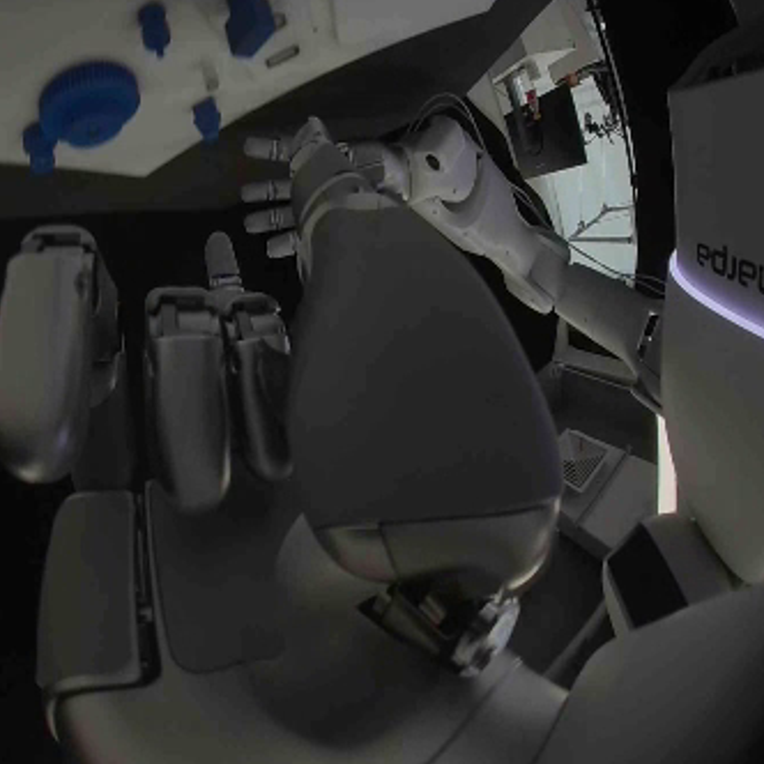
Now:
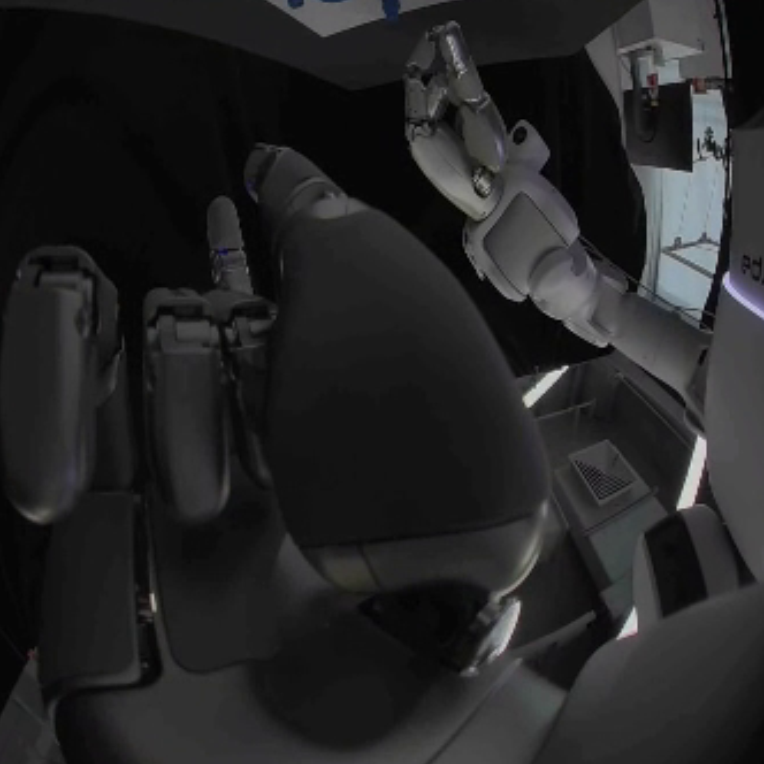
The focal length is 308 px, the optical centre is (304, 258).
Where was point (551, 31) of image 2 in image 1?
[431, 86]
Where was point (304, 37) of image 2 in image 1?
[119, 185]
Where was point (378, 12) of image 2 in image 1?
[191, 134]
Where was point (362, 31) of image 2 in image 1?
[191, 157]
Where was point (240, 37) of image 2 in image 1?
[30, 209]
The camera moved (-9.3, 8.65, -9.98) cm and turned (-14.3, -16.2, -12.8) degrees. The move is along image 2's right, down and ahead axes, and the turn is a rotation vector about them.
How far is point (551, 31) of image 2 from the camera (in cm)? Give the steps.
In image 1: (431, 86)
Lens distortion: too large to triangulate
Depth by eye ~ 38.6 cm
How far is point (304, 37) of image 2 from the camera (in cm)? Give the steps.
In image 1: (119, 185)
Lens distortion: too large to triangulate
Depth by eye ~ 42.1 cm
